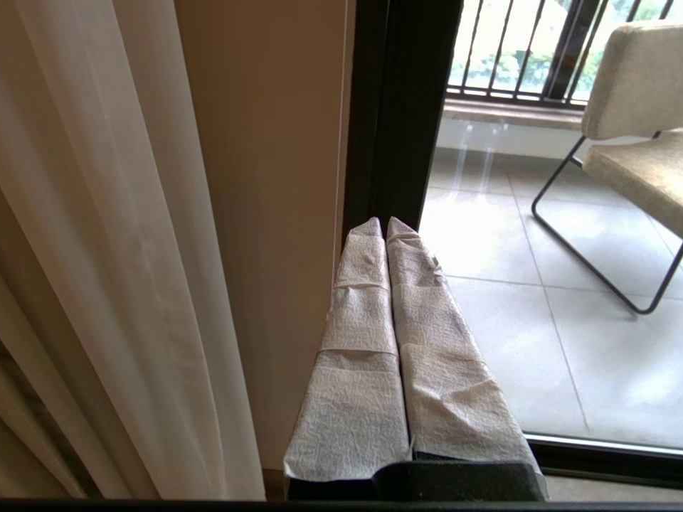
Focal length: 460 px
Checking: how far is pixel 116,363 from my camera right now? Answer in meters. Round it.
The estimated depth of pixel 116,363 from the camera is 0.53 meters.
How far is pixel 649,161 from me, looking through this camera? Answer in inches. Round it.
Seen from the camera, pixel 649,161 lies at a depth of 65 inches.
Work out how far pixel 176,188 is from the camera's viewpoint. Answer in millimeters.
Seen from the camera, pixel 176,188 lies at a depth of 447 millimeters.
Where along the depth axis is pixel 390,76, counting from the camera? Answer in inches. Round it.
The distance between the lens and pixel 390,76 is 23 inches.
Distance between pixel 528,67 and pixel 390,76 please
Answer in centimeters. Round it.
From pixel 528,67 to pixel 390,76 it is 177 centimeters.
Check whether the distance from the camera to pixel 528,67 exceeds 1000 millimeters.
Yes.
